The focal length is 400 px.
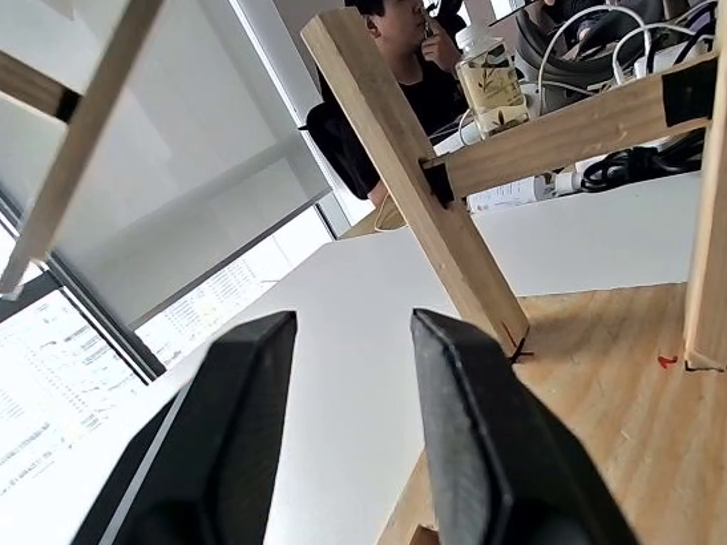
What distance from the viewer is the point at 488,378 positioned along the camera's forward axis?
67mm

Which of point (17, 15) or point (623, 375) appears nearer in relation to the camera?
point (623, 375)

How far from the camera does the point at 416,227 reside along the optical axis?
0.764 ft

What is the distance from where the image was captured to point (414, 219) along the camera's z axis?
232 mm

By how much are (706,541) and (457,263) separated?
148 mm

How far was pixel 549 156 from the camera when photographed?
0.617ft

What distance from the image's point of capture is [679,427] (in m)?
0.159

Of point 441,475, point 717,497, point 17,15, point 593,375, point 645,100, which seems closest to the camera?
point 441,475

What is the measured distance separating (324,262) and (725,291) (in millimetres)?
558

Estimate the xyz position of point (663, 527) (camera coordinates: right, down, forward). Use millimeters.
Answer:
(101, 85, 133)

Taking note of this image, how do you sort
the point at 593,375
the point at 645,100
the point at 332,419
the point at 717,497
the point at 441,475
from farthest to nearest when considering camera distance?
the point at 332,419 → the point at 593,375 → the point at 645,100 → the point at 717,497 → the point at 441,475

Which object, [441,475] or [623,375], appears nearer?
[441,475]

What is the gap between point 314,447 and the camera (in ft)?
0.950

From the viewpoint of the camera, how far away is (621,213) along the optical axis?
1.216 feet

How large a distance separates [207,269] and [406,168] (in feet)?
5.190

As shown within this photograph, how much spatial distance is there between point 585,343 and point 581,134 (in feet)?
0.359

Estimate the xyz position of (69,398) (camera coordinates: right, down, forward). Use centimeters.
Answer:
(-104.9, 44.9, 139.4)

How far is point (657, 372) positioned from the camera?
0.185 m

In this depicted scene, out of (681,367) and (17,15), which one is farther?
(17,15)

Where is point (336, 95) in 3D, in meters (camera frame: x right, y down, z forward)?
(-0.015, -0.099, 0.231)

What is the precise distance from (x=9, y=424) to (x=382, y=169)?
168.9cm

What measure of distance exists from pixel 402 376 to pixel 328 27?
23.4 centimetres

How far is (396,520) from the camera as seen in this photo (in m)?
0.187
